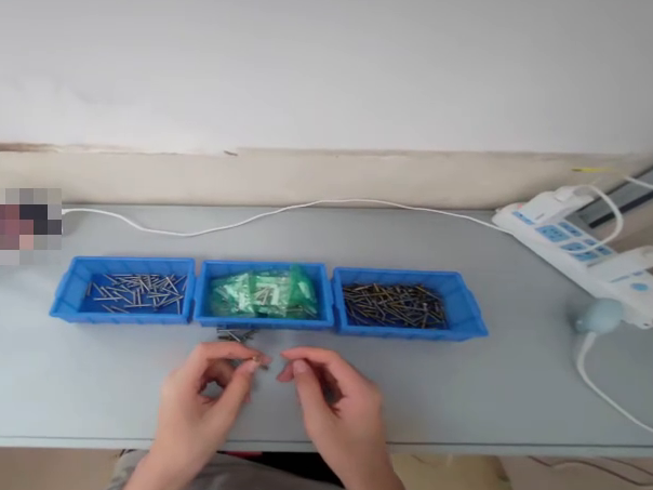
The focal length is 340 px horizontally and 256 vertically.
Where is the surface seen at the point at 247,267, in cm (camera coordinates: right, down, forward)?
(-9.6, 3.6, 39.9)

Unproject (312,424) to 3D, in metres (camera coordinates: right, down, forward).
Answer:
(-0.014, 0.192, 0.287)

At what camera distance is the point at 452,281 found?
1.470 ft

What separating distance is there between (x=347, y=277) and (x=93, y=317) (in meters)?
0.30

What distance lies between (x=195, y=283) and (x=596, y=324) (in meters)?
0.44

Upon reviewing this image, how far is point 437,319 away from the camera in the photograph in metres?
0.44

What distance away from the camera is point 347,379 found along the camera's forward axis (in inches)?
12.07

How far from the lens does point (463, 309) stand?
0.43 m

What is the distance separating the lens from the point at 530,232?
0.57m

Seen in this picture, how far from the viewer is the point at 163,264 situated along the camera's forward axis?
0.39 metres

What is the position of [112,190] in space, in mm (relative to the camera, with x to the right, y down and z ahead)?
(-298, -101, 414)

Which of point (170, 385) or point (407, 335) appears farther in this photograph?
point (407, 335)

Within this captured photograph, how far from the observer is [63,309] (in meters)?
0.31

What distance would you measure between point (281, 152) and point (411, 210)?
0.827ft

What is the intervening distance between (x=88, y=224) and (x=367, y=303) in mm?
405

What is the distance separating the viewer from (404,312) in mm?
434

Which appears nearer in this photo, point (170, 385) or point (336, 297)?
point (170, 385)

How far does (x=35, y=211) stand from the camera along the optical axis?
361 millimetres

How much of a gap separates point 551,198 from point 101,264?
608mm

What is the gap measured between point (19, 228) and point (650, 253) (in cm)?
75.6
